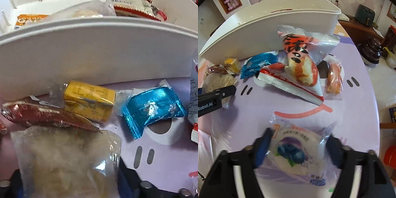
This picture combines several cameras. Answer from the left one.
### For my depth test, please say which of the dark red packet seen at (46, 113) and the yellow box seen at (89, 99) is the farther object.
The yellow box

### Camera distance of pixel (81, 38) (millimetres)?
79 millimetres

### Is pixel (150, 27) further back in the scene than the blue foil packet seen at (153, 108)?
Nope

### how much deeper in the frame is pixel (140, 95) than the white bin seen at (51, 51)
Give it in millimetres.
54 millimetres

### Depth-wise, which is further back, pixel (174, 178) or pixel (61, 34)?
Pixel (174, 178)

### Order pixel (10, 191) and pixel (104, 86) by distance to the camera: which is closest?
Pixel (10, 191)

